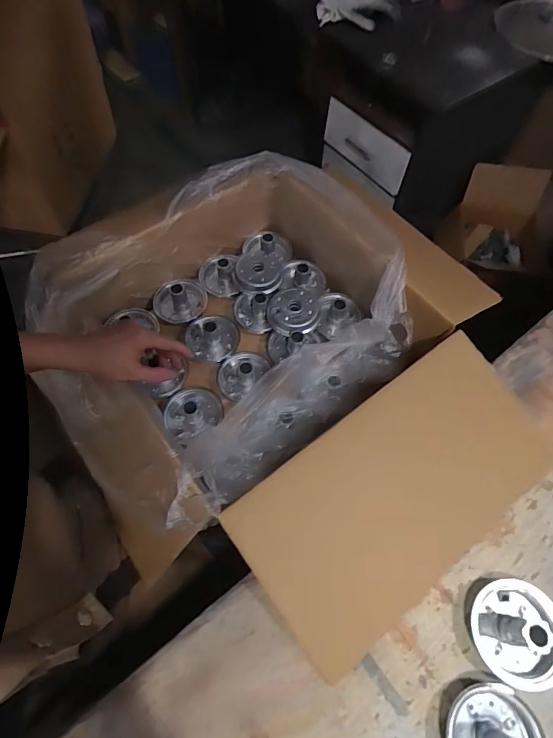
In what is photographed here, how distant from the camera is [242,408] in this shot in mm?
573

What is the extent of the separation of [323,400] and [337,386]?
0.104 ft

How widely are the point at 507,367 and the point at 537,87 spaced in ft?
2.818

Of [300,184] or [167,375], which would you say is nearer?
[167,375]

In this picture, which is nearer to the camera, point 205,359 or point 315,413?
point 315,413

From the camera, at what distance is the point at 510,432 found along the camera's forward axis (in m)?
0.529

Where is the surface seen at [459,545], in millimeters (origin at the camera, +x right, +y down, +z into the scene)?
(217, 209, 486)

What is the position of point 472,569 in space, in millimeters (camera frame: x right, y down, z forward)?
(229, 234, 479)

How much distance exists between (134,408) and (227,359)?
0.692 ft

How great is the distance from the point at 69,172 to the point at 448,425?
1.141 meters

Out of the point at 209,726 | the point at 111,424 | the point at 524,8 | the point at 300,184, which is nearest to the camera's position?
the point at 209,726

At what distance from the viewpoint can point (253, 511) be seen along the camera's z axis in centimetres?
46.5

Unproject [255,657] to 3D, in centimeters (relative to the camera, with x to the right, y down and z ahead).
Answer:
(-2.2, 31.1, 44.3)

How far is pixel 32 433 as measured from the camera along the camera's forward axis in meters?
0.669

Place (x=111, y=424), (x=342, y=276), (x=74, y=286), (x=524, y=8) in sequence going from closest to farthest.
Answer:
(x=111, y=424) < (x=74, y=286) < (x=342, y=276) < (x=524, y=8)

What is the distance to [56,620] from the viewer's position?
0.308 meters

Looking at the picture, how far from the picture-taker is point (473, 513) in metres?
0.497

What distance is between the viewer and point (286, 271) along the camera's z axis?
0.795m

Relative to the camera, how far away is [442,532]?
0.488 meters

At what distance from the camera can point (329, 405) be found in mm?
616

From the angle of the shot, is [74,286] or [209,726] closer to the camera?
[209,726]

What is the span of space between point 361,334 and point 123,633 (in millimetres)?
541

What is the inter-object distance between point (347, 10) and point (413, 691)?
129.7 centimetres
